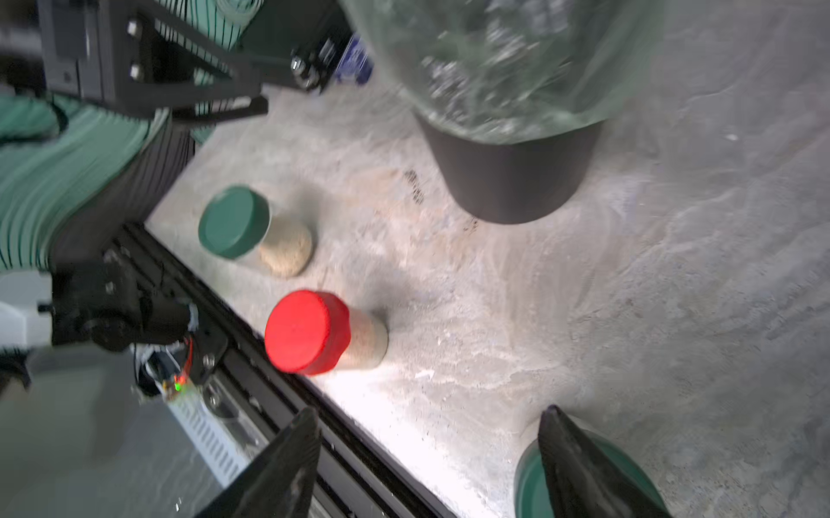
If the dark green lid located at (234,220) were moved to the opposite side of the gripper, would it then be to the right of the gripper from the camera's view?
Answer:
yes
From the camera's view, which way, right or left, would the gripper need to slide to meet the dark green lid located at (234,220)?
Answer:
left
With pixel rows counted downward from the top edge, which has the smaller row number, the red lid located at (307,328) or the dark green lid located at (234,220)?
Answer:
the dark green lid
